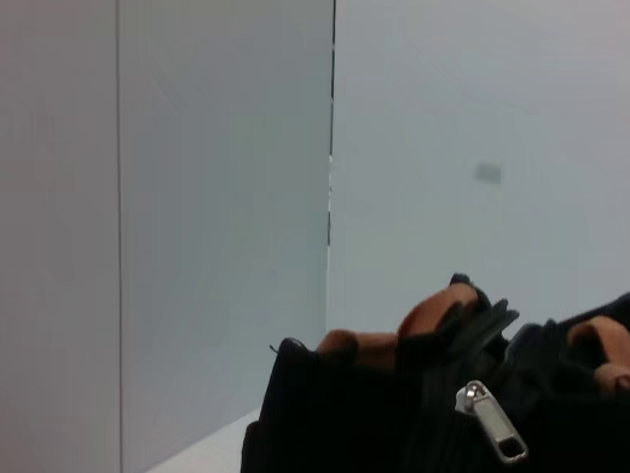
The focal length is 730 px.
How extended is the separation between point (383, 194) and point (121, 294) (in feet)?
1.488

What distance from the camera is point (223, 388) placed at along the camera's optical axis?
750 mm

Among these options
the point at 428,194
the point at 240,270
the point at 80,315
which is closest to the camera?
the point at 80,315

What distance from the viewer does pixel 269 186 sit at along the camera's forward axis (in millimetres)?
824

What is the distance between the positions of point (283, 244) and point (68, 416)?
0.379 meters

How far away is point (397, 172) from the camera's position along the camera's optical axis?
0.947 metres

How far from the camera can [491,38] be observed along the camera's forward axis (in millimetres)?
890

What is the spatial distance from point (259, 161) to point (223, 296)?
0.157 m

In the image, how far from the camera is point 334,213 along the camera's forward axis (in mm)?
980

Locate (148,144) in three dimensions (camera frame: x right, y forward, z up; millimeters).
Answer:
(-139, 614, 77)

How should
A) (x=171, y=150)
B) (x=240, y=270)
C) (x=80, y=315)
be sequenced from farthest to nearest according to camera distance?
(x=240, y=270) → (x=171, y=150) → (x=80, y=315)

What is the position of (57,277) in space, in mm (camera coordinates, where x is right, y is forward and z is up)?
(-183, 521, -29)

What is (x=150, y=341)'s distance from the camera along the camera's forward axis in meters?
0.629

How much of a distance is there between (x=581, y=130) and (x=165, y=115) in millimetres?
490

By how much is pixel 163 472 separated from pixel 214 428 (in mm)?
106

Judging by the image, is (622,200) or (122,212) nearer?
(122,212)

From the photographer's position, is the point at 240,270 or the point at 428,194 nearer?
the point at 240,270

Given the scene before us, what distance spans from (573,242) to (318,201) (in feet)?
1.026

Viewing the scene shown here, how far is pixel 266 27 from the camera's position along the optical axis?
0.797 metres

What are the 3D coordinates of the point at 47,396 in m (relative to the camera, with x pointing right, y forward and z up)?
(-0.188, 0.517, -0.113)

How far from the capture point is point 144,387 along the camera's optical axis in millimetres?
624

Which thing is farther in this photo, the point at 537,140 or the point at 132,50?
the point at 537,140

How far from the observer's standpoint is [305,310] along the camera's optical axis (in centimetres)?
93.5
